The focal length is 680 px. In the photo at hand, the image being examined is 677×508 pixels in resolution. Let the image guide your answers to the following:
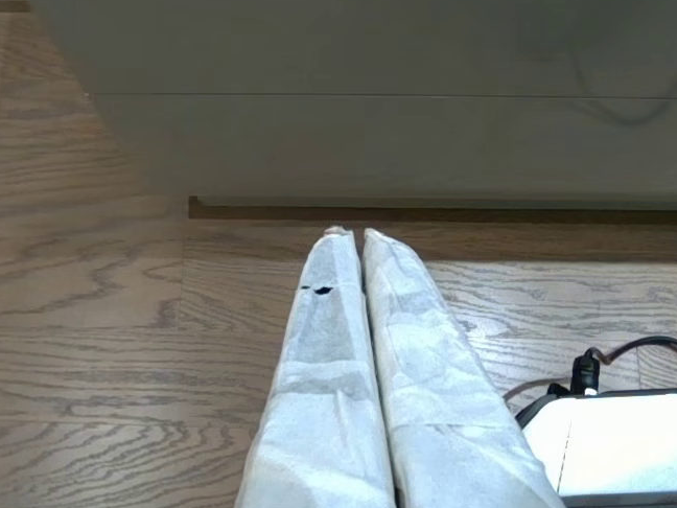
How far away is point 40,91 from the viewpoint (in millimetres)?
1045

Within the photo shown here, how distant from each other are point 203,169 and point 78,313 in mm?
302

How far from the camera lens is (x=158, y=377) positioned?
2.990 ft

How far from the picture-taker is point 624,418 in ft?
2.175

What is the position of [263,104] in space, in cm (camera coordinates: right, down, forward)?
(-7.3, -14.5, 66.9)

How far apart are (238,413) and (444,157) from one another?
1.395 feet

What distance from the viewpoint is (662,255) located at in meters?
0.986

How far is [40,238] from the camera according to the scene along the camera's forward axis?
38.17 inches

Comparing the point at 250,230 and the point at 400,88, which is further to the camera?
the point at 250,230

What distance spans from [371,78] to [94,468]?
614mm

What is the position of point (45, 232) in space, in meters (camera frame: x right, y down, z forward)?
(-0.426, -0.031, 0.972)

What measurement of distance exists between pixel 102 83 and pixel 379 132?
0.282 metres

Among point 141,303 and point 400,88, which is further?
point 141,303

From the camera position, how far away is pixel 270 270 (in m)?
0.965

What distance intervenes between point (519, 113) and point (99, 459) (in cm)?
66.7

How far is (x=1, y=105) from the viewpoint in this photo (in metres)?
1.035

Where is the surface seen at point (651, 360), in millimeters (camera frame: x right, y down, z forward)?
(422, 145, 938)

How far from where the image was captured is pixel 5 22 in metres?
1.081

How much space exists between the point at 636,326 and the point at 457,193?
12.54 inches

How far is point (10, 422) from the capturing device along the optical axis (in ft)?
2.903
